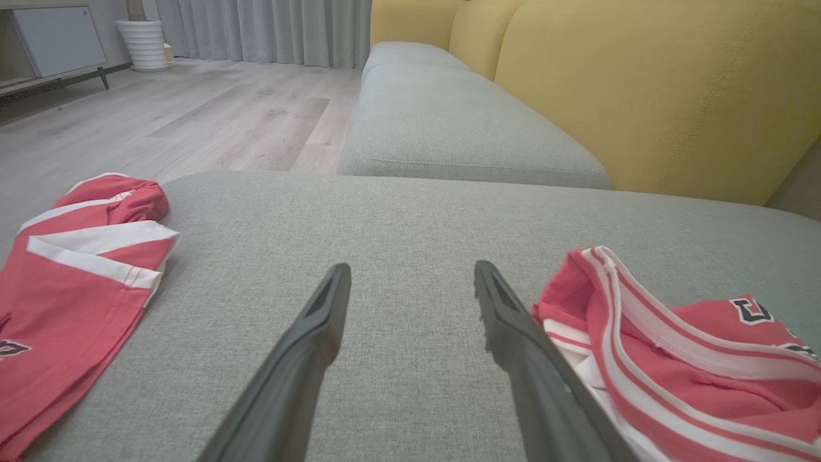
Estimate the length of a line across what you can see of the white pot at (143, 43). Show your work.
Real size ≈ 28.7 cm
Opposite edges: (127, 47), (163, 40)
Size in the image = √((163 - 127)² + (47 - 40)²) = 37 px
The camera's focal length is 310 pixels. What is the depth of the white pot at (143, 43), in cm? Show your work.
Depth = focal length · real size / size in the image = 310 · 28.7 / 37 = 240.5 cm
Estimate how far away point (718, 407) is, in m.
0.157
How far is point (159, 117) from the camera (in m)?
1.620
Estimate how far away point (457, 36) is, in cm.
218.0
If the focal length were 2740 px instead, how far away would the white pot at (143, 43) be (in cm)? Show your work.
Depth = focal length · real size / size in the image = 2740 · 28.7 / 37 = 2125.4 cm
